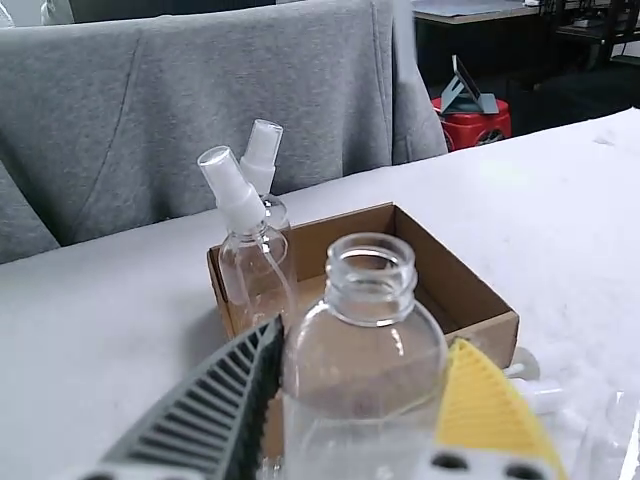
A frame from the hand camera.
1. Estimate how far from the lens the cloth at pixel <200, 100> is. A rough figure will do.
42 cm
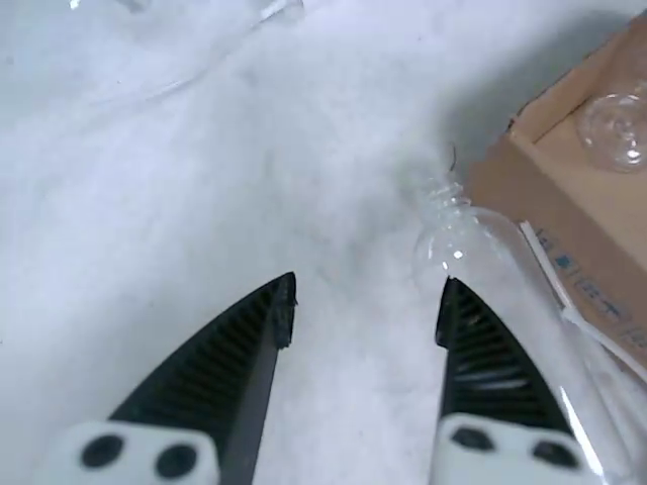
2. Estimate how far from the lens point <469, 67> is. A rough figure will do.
24 cm
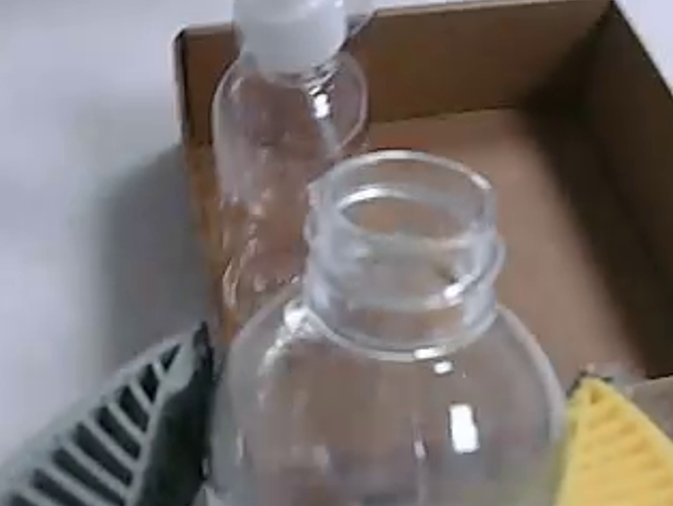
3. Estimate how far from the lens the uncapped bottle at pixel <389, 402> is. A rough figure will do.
11 cm
